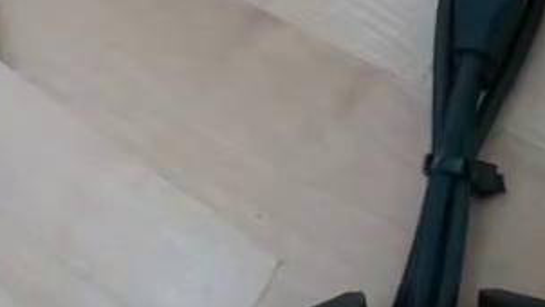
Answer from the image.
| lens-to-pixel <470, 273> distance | 10.8 centimeters. |
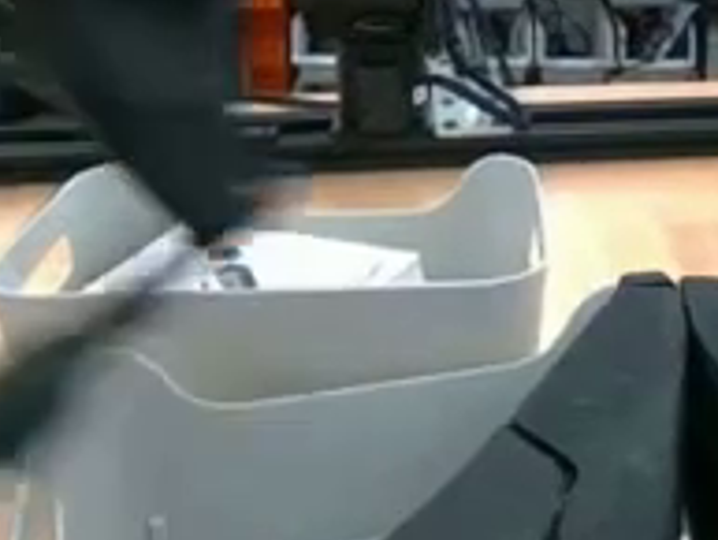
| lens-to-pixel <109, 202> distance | 51.5 centimeters. |
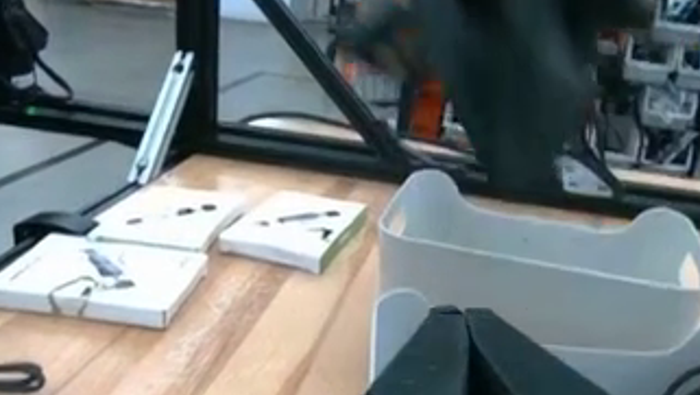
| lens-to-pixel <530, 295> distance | 37.1 centimeters. |
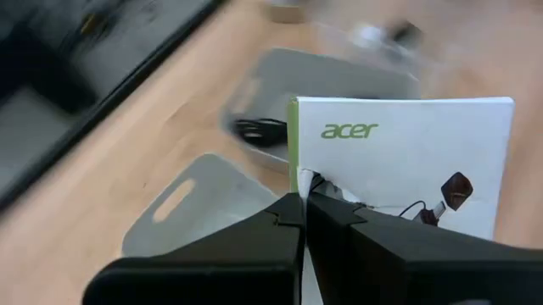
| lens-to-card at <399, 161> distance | 10.9 centimeters. |
